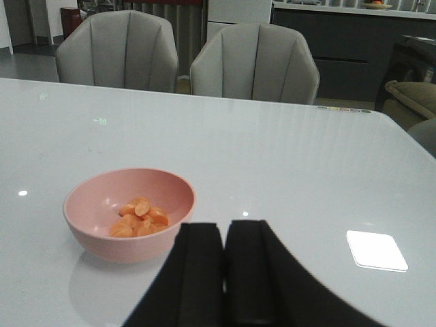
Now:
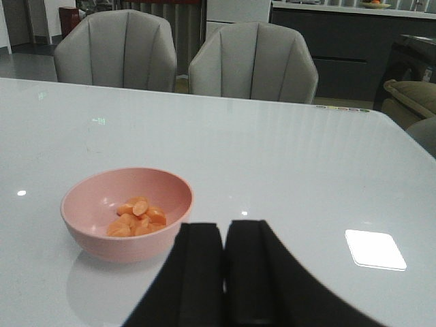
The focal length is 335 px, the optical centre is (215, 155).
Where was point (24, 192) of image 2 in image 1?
[26, 192]
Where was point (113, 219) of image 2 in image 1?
[115, 220]
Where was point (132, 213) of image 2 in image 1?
[134, 214]
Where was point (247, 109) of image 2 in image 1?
[248, 110]
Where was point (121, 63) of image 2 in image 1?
[122, 64]
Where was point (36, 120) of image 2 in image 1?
[38, 120]
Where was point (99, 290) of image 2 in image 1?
[101, 290]
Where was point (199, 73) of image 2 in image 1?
[200, 73]
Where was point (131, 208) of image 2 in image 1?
[133, 209]
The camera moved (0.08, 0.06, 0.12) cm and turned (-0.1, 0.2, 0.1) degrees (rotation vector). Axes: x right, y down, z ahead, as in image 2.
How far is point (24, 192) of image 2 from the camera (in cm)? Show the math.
Same point in image 1: (26, 192)
Lens distortion: small
With the camera's turn undone = (26, 192) rotated by (0.1, -0.2, -0.1) degrees = (25, 192)
Parallax in x = 25 − 24 = 1 px, too small to triangulate
Depth by eye ≈ 45.8 cm
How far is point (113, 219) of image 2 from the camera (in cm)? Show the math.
Same point in image 1: (115, 220)
Lens distortion: small
With the camera's turn undone = (115, 220) rotated by (0.1, -0.2, -0.1) degrees = (114, 220)
Parallax in x = 114 − 113 = 1 px, too small to triangulate
Depth by eye ≈ 39.8 cm
